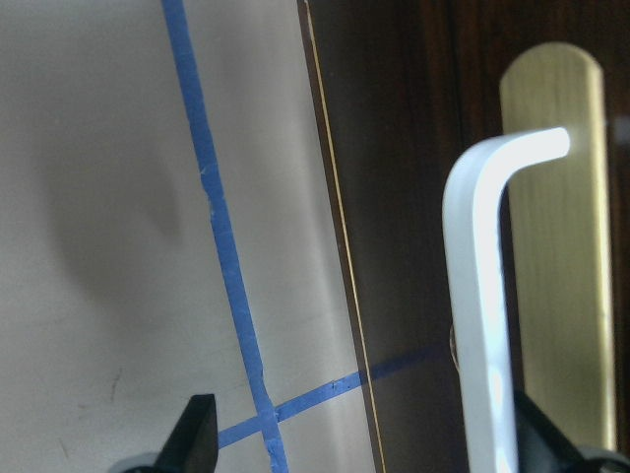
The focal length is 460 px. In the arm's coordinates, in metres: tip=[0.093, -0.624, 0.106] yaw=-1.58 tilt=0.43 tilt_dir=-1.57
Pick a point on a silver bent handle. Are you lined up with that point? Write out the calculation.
Silver bent handle: pixel (482, 297)
Spot straight below the gripper: (262, 323)
Offset right in the picture ≈ 0.013 m
Offset up in the picture ≈ 0.046 m
Picture right, in the arm's axes = (cos(yaw), sin(yaw)) = (cos(-1.58), sin(-1.58)) = (-0.009, -1.000)
Picture up, in the arm's axes = (-sin(yaw), cos(yaw)) = (1.000, -0.009)
Move = offset right × picture right + offset up × picture up = 0.013 × (-0.009, -1.000) + 0.046 × (1.000, -0.009) = (0.046, -0.013) m
New position = tip + move = (0.093, -0.624) + (0.046, -0.013) = (0.139, -0.637) m
Distance to move = √(0.046² + (-0.013)²) = 0.048 m
Lined up (within 0.02 m)? 0.048 ≥ 0.02, so no
